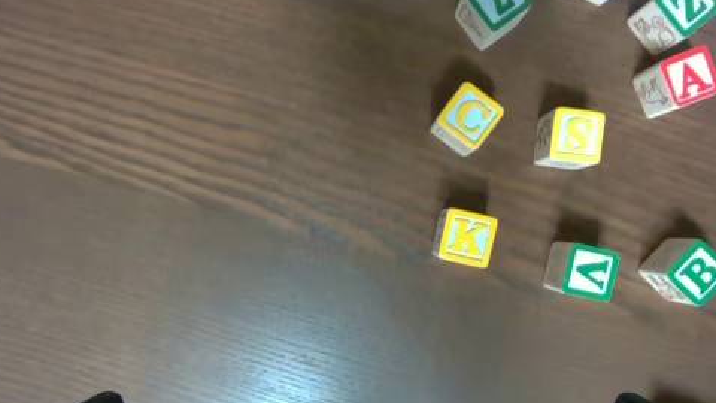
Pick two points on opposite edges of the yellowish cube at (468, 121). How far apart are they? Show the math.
True size ≈ 3.0 cm
Opposite edges: (448, 105), (488, 136)
Size in pixels = √((488 − 448)² + (136 − 105)²) = 51 px
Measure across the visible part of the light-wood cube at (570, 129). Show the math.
True size ≈ 3.4 cm
Opposite edges: (565, 167), (573, 109)
Size in pixels = √((573 − 565)² + (167 − 109)²) = 59 px
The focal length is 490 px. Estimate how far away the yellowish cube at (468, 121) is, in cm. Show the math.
Distance = focal length × true size / size in pixels = 490 × 3.0 / 51 = 28.8 cm
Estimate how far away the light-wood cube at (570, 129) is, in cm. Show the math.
Distance = focal length × true size / size in pixels = 490 × 3.4 / 59 = 28.2 cm
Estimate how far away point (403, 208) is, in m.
0.32
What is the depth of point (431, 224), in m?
0.32
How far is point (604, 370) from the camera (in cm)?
32.0
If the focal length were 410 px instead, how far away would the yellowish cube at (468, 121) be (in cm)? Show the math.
Distance = focal length × true size / size in pixels = 410 × 3.0 / 51 = 24.1 cm
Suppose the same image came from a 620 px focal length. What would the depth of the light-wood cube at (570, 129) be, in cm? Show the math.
Distance = focal length × true size / size in pixels = 620 × 3.4 / 59 = 35.7 cm
